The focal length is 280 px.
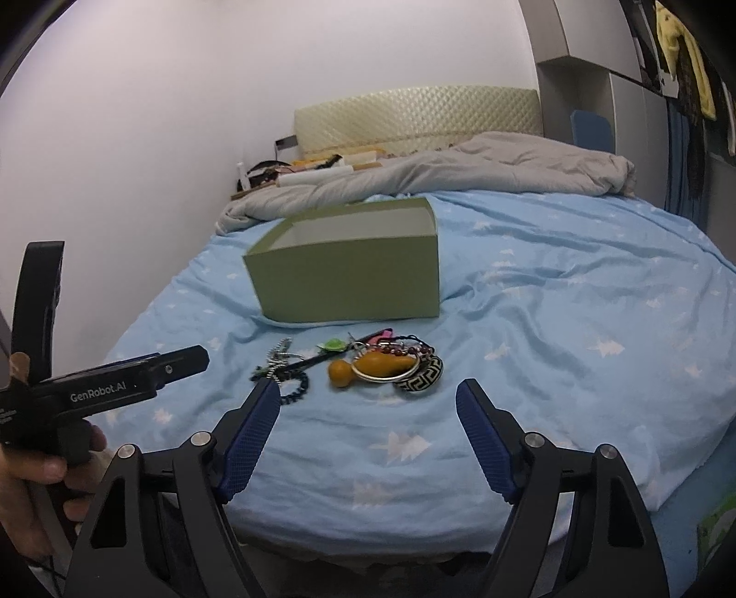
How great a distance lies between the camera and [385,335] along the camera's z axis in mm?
317

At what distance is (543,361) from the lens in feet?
0.798

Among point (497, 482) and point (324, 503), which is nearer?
point (497, 482)

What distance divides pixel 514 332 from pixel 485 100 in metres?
1.899

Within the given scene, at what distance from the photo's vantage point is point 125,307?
84.9 centimetres

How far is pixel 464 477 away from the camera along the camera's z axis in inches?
7.03

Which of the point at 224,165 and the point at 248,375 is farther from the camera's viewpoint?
the point at 224,165

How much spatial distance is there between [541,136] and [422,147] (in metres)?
0.905

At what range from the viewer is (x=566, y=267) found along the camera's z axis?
0.375 m

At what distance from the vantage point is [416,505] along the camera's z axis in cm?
17.5

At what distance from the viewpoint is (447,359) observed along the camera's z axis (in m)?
0.279

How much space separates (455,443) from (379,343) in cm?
13.5

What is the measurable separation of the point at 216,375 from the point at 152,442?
0.415 feet

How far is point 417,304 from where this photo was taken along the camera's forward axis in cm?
33.5

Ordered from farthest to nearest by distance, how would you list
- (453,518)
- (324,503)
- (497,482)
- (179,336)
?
(179,336), (324,503), (453,518), (497,482)

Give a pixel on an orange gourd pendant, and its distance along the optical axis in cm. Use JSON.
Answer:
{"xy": [368, 366], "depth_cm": 26.3}

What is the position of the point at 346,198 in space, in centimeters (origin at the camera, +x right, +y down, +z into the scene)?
(-6.0, -34.0, 83.8)

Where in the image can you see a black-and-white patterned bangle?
[421,380]

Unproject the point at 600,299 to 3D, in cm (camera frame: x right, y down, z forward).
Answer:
(32.7, -1.1, 29.3)
